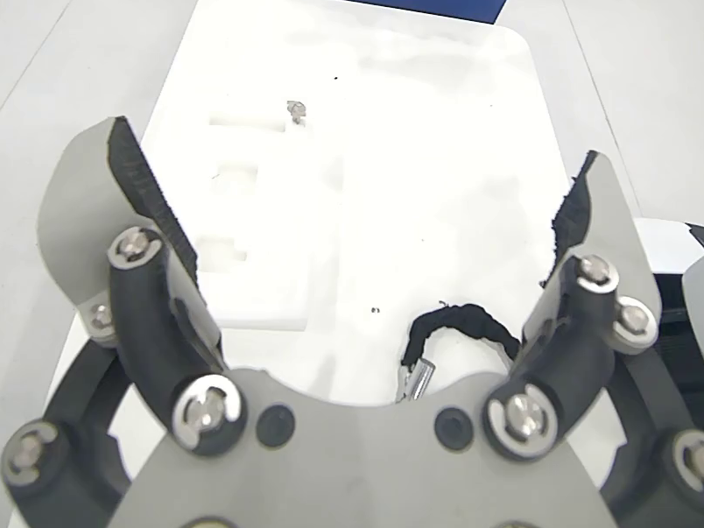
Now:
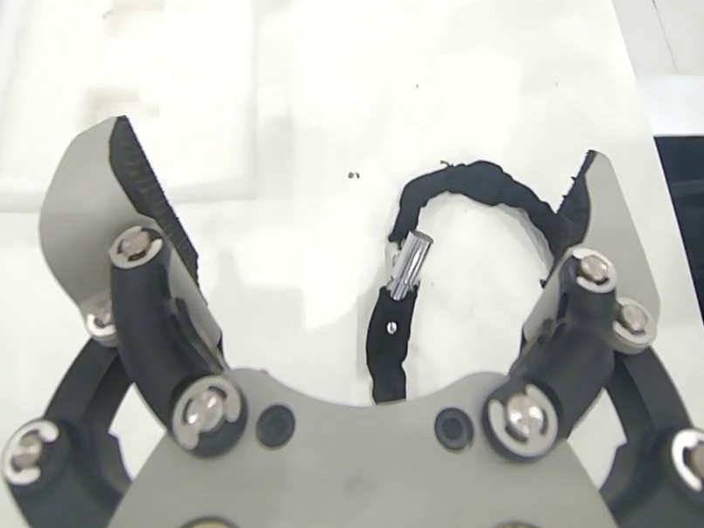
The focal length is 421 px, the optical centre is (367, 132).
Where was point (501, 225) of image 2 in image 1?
[484, 355]
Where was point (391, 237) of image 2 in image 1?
[403, 362]
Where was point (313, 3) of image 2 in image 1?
[350, 172]
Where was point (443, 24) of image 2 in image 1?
[443, 193]
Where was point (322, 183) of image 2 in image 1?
[354, 317]
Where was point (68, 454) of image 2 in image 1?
on the gripper
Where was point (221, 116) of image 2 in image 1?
[289, 265]
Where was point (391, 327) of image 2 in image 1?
hidden
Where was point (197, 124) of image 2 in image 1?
[271, 270]
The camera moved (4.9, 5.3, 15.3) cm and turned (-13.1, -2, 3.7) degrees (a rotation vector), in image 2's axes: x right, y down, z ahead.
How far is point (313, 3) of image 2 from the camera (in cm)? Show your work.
In image 1: (350, 172)
Lens distortion: small
Corrected for the turn = (350, 172) rotated by (13.1, 2, -3.7) degrees = (364, 76)
Parallax in y = 76 - 3 = 73 px
Pixels from centre = 76 - 132 = -56 px
Depth = (focal length · move down - pixels from centre · move ahead) / parallax = (421 · 5.3 - (-56) · 15.3) / 73 = (2231.3 - (-856.8)) / 73 = 3088.1 / 73 = 42.3 cm
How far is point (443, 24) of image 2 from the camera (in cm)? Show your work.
In image 1: (443, 193)
Lens distortion: small
Corrected for the turn = (443, 193) rotated by (13.1, 2, -3.7) degrees = (459, 91)
Parallax in y = 91 - 24 = 67 px
Pixels from centre = 91 - 132 = -41 px
Depth = (focal length · move down - pixels from centre · move ahead) / parallax = (421 · 5.3 - (-41) · 15.3) / 67 = (2231.3 - (-627.3)) / 67 = 2858.6 / 67 = 42.7 cm
